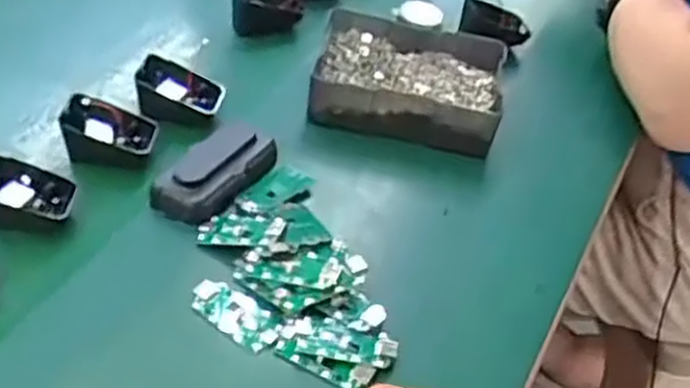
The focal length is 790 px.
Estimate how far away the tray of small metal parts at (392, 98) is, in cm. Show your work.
Edges: (315, 63), (502, 102)
True size ≈ 16.6 cm
Size in the image = √((502 − 315)² + (102 − 63)²) = 191 px
Distance = focal length × true size / size in the image = 790 × 16.6 / 191 = 68.7 cm
